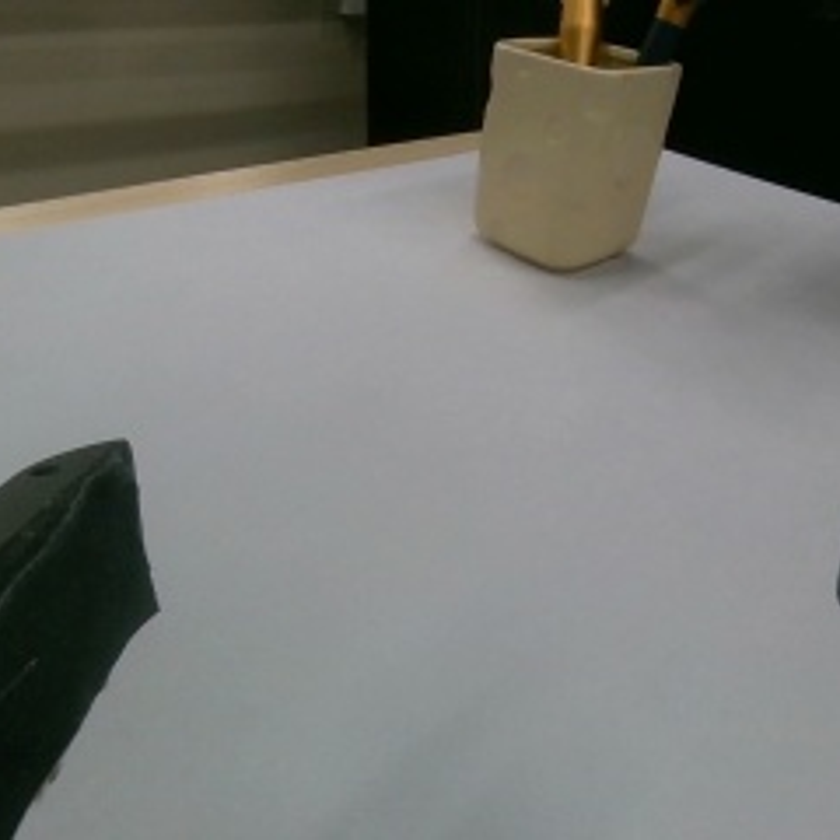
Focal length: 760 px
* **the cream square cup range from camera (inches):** 15.0
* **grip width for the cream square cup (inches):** 3.9
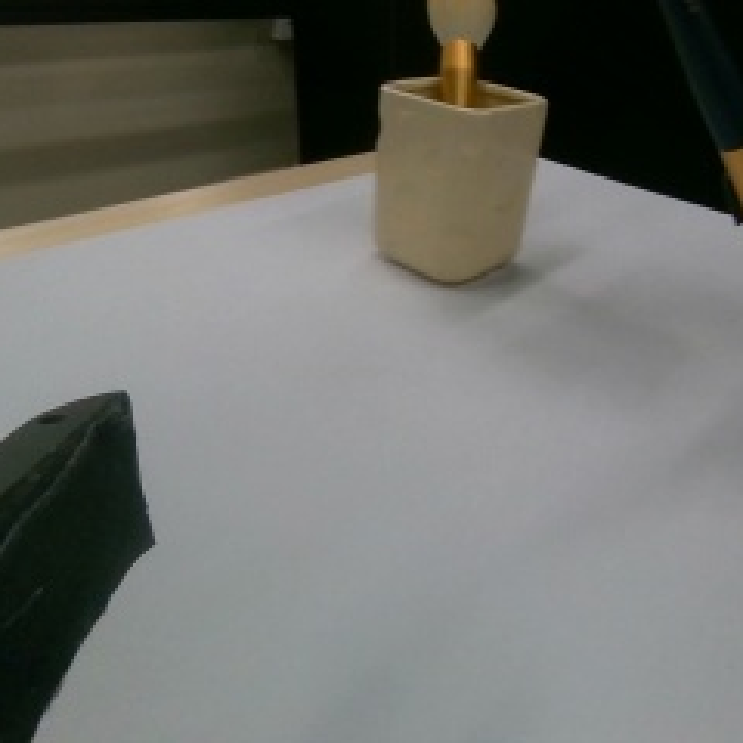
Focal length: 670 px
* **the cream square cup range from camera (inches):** 14.9
